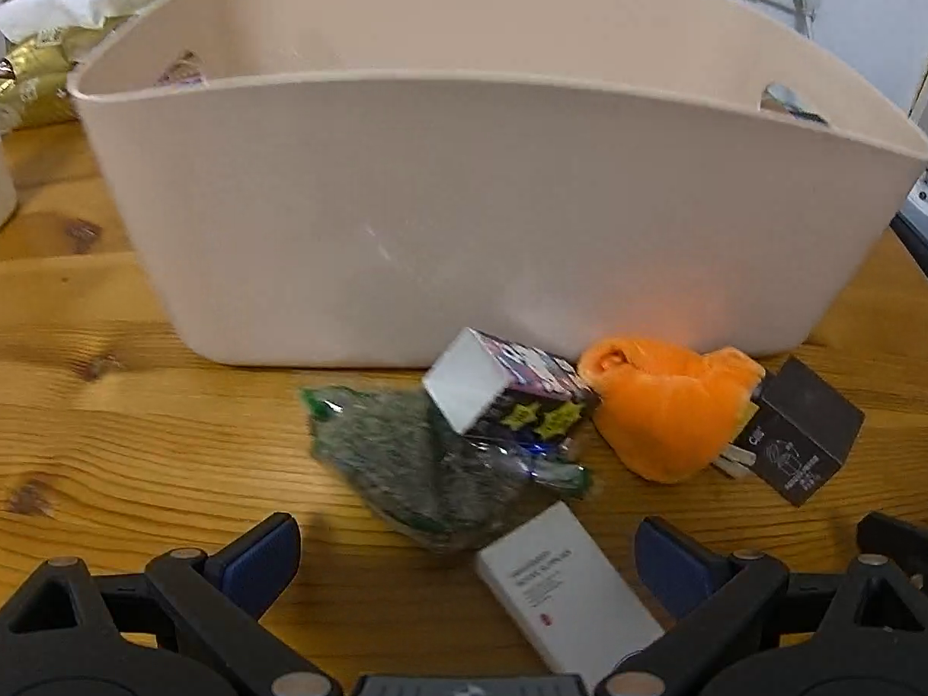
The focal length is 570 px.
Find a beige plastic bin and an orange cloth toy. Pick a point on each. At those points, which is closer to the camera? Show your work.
Beige plastic bin: pixel (411, 147), depth ≈ 12.6 cm
Orange cloth toy: pixel (673, 405), depth ≈ 17.9 cm
Comparison: 12.6 < 17.9
Closer to the camera: beige plastic bin
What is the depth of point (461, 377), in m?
0.165
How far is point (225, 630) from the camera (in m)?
0.071
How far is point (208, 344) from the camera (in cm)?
18.9
